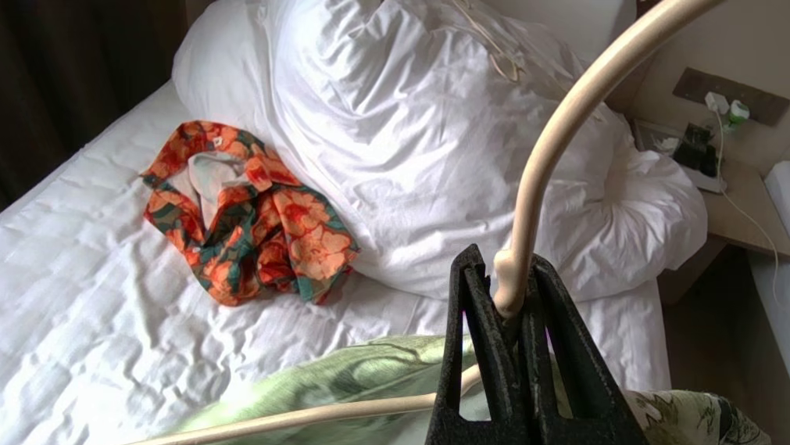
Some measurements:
Which way should the camera pan to push the nightstand @ (734, 231) further from the centre of the view, left or right?
Answer:
left
Stitching this image onto the right end of a panorama, would the nightstand @ (734, 231) sit nearer the stitch line than the far edge?
Answer:
no
